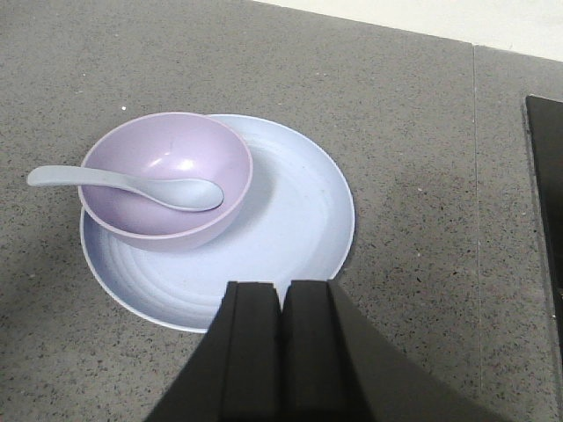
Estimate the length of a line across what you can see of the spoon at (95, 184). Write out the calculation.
Actual size ≈ 15.0 cm
Edges: (27, 178), (222, 197)
Apparent size = √((222 − 27)² + (197 − 178)²) = 196 px
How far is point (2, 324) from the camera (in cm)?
32.0
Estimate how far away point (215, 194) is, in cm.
39.0
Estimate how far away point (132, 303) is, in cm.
30.9
